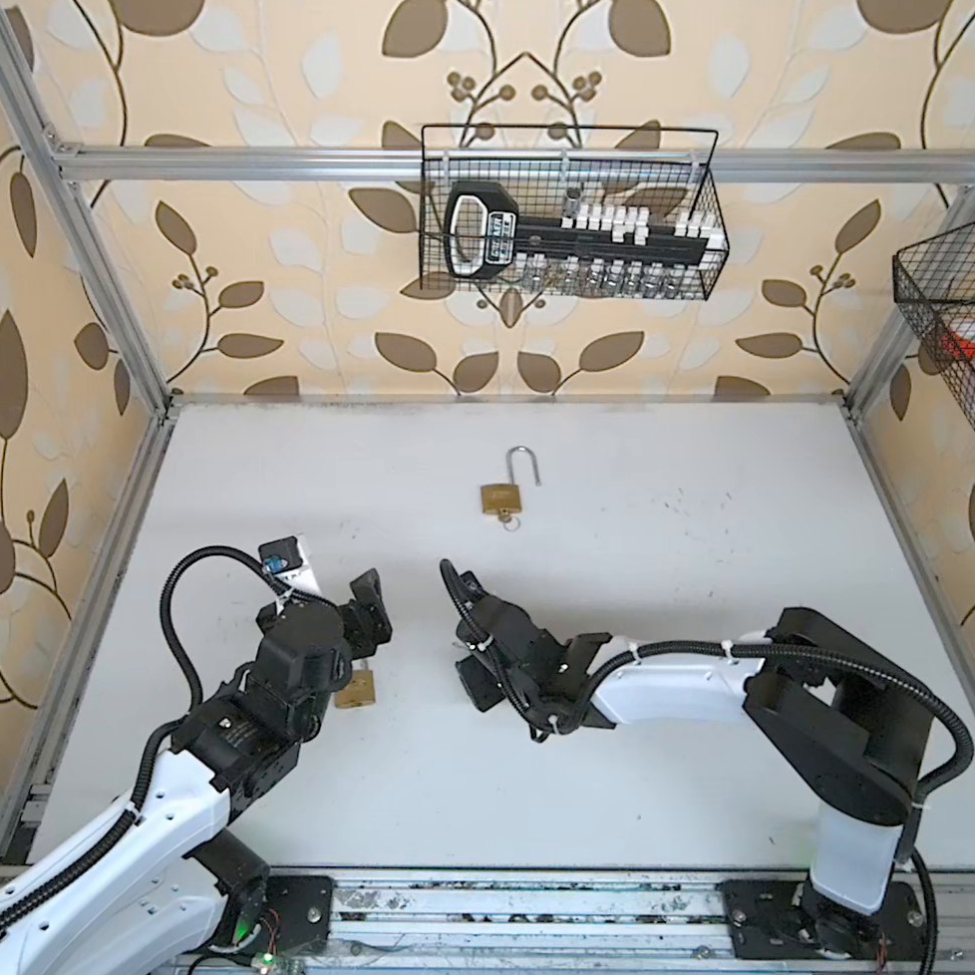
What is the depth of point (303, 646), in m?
0.58
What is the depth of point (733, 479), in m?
1.12
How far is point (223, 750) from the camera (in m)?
0.57
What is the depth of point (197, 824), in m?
0.53
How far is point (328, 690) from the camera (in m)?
0.66
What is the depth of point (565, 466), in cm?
113.2
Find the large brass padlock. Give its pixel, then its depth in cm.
(496, 495), 108.4 cm
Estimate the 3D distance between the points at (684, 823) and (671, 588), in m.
0.30
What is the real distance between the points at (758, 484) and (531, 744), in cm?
58.1
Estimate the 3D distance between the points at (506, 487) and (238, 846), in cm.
59.9
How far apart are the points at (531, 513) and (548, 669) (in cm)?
39.4
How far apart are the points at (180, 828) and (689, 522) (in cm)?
79.4
